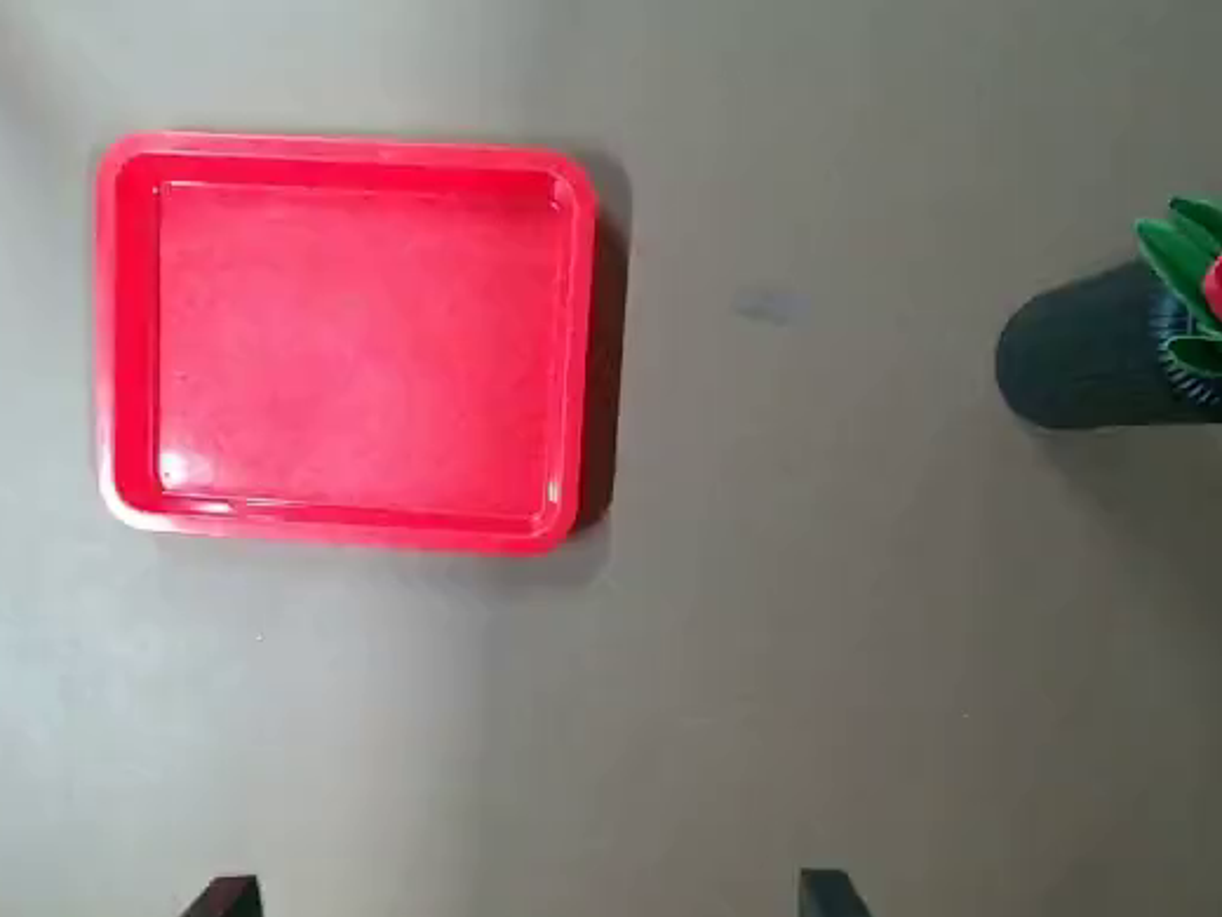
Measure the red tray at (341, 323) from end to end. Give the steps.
Real size ≈ 32.6 cm
Endpoints: (100, 326), (583, 355)
Size in the image = sqrt((583 - 100)^2 + (355 - 326)^2) = 484 px
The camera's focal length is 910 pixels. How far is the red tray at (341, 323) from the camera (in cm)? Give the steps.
Depth = focal length * real size / size in the image = 910 * 32.6 / 484 = 61.3 cm
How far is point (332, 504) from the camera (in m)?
0.647
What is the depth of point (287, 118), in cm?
61.6
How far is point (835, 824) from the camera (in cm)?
66.4
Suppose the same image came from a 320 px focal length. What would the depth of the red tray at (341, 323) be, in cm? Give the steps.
Depth = focal length * real size / size in the image = 320 * 32.6 / 484 = 21.6 cm
